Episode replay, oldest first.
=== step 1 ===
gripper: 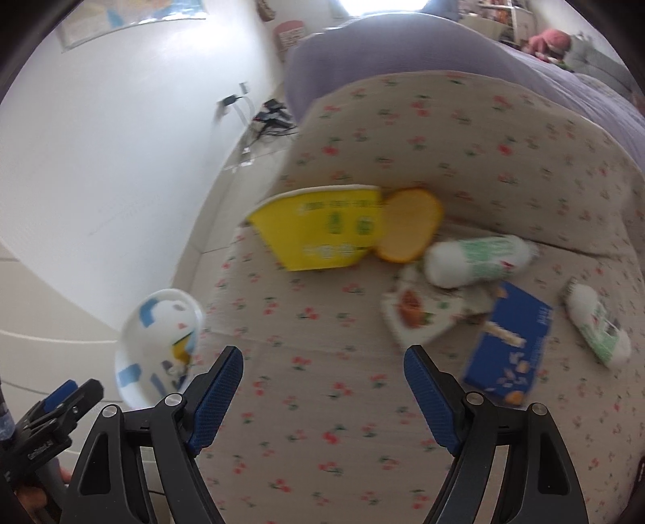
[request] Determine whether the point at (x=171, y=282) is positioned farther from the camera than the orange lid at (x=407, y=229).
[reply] yep
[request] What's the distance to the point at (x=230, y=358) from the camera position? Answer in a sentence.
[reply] I'd say 96 millimeters.
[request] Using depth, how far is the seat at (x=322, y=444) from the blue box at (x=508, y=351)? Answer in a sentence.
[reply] That's roughly 158 millimeters.
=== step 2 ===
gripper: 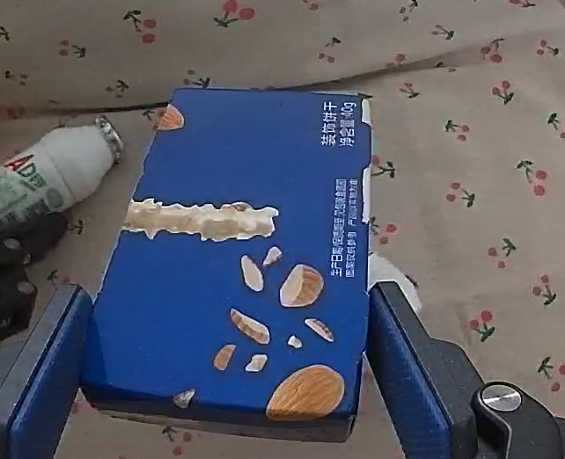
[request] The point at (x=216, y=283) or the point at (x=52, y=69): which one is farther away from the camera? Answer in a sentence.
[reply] My answer is the point at (x=52, y=69).
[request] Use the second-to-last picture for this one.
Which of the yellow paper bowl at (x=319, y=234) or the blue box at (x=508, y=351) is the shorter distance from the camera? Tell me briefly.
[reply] the blue box
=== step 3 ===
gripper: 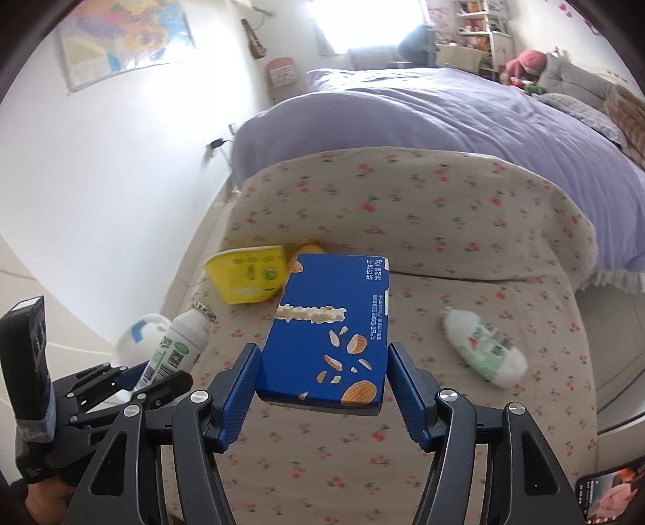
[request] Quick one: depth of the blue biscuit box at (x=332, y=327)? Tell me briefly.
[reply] Roughly 118 millimeters.
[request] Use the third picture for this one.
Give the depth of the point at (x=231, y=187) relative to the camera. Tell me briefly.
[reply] Estimated at 1325 millimeters.
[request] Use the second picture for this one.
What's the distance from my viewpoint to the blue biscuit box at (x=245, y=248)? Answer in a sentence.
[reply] The camera is 119 millimeters from the blue biscuit box at (x=245, y=248).
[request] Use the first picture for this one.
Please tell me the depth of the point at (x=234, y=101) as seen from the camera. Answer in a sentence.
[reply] That's 940 millimeters.
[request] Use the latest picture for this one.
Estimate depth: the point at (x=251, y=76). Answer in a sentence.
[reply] The point at (x=251, y=76) sits about 1669 millimeters away.
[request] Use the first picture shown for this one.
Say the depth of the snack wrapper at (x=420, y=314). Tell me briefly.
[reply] Somewhere near 179 millimeters.
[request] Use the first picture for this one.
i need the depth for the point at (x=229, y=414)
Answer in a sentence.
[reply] That's 191 millimeters.
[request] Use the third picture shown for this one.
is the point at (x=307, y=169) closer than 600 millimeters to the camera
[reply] yep
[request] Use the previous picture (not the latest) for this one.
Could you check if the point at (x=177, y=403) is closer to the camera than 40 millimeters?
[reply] nope
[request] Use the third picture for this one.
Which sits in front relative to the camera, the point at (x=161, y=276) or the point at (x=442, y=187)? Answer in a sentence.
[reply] It's the point at (x=442, y=187).
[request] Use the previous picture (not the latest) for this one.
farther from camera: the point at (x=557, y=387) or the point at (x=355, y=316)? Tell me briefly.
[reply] The point at (x=557, y=387), I'd say.
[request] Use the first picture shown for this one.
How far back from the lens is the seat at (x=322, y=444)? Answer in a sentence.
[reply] It's 165 millimeters away.
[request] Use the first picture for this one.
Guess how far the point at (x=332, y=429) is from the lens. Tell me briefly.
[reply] Around 170 millimeters.
